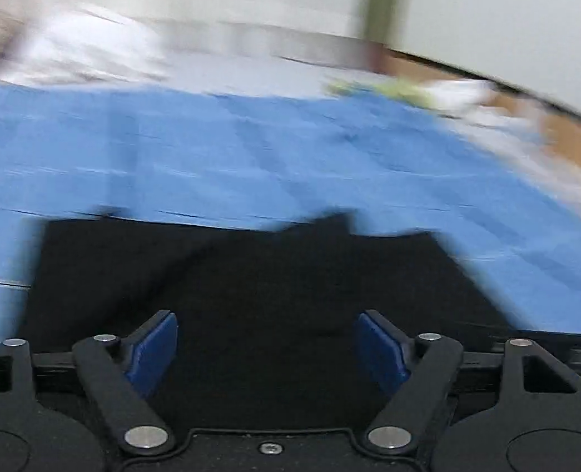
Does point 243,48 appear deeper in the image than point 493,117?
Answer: yes
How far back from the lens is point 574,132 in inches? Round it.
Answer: 38
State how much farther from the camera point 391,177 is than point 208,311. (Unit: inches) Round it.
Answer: 12
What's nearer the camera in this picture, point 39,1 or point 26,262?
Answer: point 26,262
